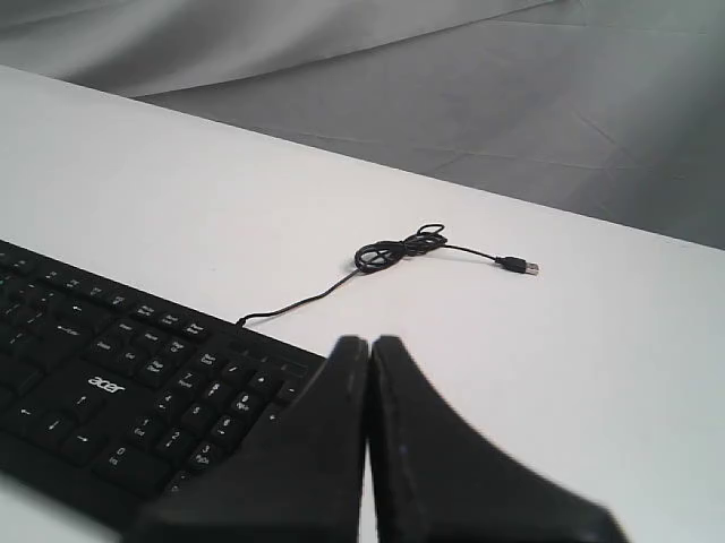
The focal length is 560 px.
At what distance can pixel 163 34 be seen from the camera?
106.8 centimetres

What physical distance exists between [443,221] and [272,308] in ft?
0.773

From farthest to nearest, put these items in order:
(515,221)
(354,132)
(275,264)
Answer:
(354,132), (515,221), (275,264)

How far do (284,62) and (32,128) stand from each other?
0.549m

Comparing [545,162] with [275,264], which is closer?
[275,264]

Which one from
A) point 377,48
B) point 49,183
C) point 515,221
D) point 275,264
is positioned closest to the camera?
point 275,264

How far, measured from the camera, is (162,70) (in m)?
1.119

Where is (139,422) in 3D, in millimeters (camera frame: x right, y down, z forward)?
(-118, 93, 299)

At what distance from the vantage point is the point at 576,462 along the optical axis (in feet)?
1.131

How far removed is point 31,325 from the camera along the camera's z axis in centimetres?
35.1

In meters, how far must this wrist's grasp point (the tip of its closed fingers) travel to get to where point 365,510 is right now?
0.207

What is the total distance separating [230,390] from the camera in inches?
12.78

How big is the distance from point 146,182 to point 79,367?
0.287 metres

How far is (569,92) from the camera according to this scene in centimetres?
100.5

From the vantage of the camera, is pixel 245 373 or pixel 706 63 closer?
pixel 245 373

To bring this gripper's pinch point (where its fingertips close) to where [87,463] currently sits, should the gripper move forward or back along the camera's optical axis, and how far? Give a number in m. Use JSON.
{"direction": "forward", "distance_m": 0.157}

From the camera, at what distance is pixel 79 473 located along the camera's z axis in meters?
0.274

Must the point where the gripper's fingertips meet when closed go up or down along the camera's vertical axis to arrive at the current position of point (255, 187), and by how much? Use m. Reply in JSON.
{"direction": "up", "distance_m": 0.099}

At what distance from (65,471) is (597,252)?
50.1 centimetres

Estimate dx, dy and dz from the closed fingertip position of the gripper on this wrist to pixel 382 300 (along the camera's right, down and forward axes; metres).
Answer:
(0.015, 0.009, 0.338)

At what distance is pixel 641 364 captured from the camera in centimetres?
43.1

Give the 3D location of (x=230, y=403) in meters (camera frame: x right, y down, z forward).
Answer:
(-0.074, 0.088, 0.317)

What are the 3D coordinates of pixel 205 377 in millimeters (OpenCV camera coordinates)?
(-92, 76, 330)

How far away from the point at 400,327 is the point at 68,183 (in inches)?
14.21

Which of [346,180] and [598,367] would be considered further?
[346,180]

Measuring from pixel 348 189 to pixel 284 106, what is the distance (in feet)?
1.959

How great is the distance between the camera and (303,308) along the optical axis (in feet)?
1.428
